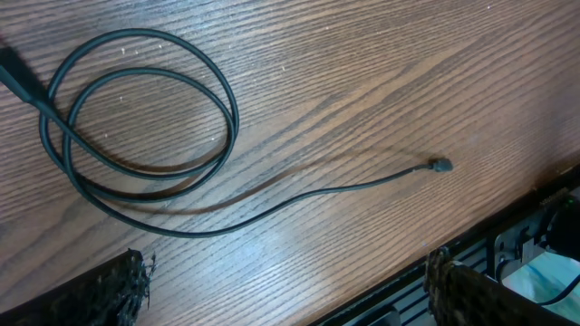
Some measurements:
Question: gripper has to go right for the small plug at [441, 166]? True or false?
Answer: True.

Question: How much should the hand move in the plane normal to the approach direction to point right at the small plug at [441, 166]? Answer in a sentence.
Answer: The alignment correction needed for the small plug at [441, 166] in the tool frame is 0.144 metres to the right and 0.053 metres down.

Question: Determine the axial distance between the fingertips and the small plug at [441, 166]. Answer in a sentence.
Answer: Along the tool axis, the small plug at [441, 166] sits beyond the tool tip by 0.180 metres.

